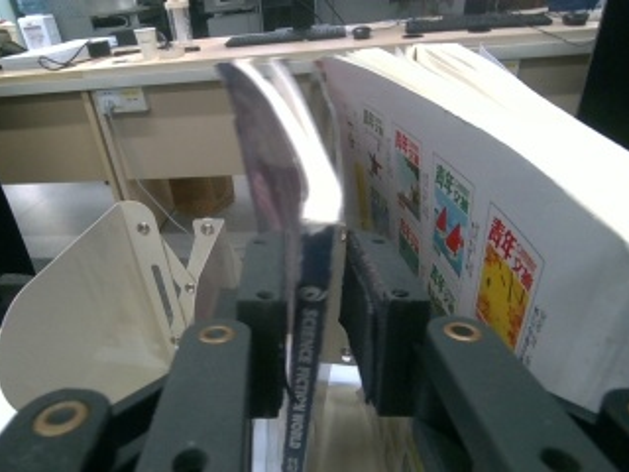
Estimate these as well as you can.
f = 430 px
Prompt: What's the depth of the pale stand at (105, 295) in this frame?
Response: 27.3 centimetres

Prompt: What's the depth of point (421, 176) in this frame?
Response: 14.5 centimetres

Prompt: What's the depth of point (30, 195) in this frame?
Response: 229.5 centimetres

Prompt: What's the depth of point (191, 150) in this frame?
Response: 151.2 centimetres

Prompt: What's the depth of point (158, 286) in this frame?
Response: 32.5 centimetres

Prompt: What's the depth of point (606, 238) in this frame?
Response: 6.5 centimetres

